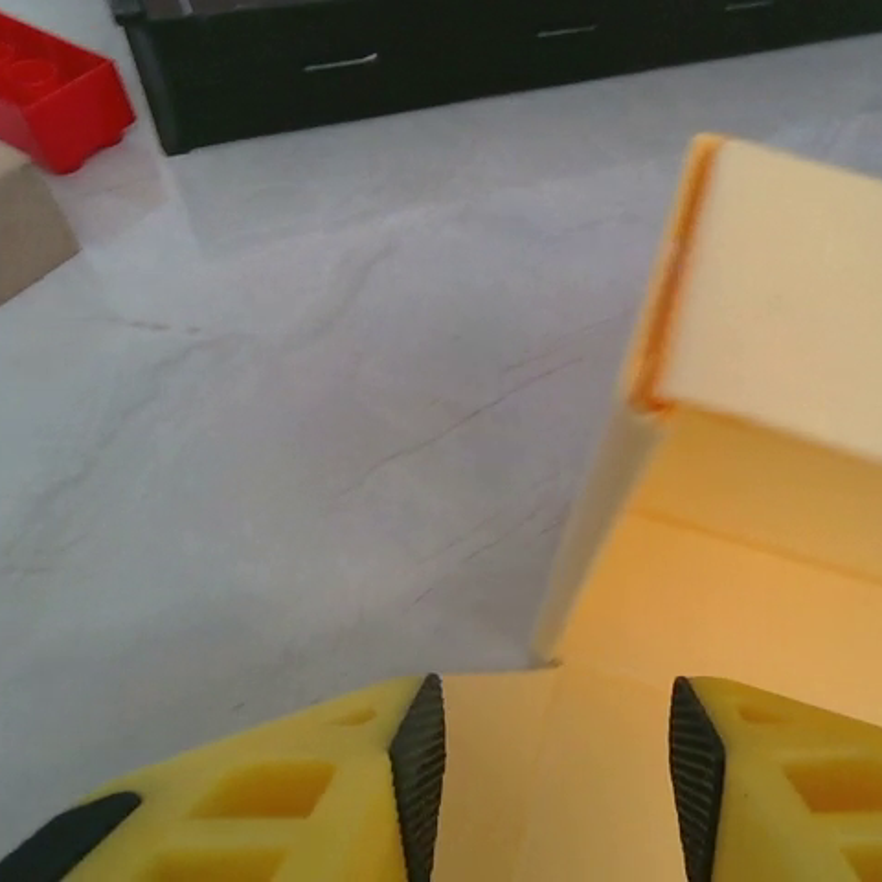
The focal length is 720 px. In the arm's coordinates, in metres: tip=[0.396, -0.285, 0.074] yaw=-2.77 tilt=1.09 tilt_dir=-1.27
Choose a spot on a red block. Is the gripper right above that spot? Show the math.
Red block: pixel (48, 96)
Where the gripper would land: (517, 794)
Error right in the picture ≈ -0.135 m
Error up in the picture ≈ 0.168 m
Picture right, in the arm's axes = (cos(yaw), sin(yaw)) = (cos(-2.77), sin(-2.77)) = (-0.932, -0.363)
Picture up, in the arm's axes = (-sin(yaw), cos(yaw)) = (0.363, -0.932)
Move = error right × picture right + error up × picture up = -0.135 × (-0.932, -0.363) + 0.168 × (0.363, -0.932) = (0.187, -0.108) m
Goal = tip + move = (0.396, -0.285) + (0.187, -0.108) = (0.583, -0.393) m
Length of the move = √(0.187² + (-0.108)²) = 0.216 m
Lined up (within 0.02 m)? 0.216 ≥ 0.02, so no
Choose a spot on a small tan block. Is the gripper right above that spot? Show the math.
Small tan block: pixel (22, 237)
Where the gripper would land: (517, 794)
Error right in the picture ≈ -0.130 m
Error up in the picture ≈ 0.124 m
Picture right, in the arm's axes = (cos(yaw), sin(yaw)) = (cos(-2.77), sin(-2.77)) = (-0.932, -0.363)
Picture up, in the arm's axes = (-sin(yaw), cos(yaw)) = (0.363, -0.932)
Move = error right × picture right + error up × picture up = -0.130 × (-0.932, -0.363) + 0.124 × (0.363, -0.932) = (0.166, -0.068) m
Goal = tip + move = (0.396, -0.285) + (0.166, -0.068) = (0.562, -0.353) m
Length of the move = √(0.166² + (-0.068)²) = 0.179 m
Lined up (within 0.02 m)? 0.179 ≥ 0.02, so no
